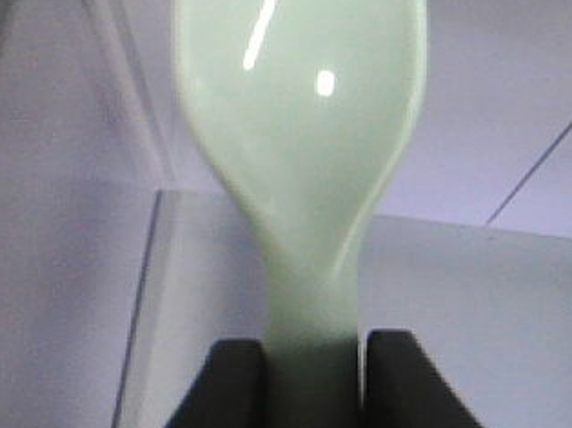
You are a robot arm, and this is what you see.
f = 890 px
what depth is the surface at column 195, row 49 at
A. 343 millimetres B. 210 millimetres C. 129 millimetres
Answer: C.
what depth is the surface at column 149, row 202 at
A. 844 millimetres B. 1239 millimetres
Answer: B.
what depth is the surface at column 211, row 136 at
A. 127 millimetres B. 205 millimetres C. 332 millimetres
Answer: A.
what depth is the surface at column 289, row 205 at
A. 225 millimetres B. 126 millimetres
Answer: B.
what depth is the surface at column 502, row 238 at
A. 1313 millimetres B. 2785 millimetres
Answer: A.
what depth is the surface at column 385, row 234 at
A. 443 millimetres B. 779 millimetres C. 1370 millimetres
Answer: C.
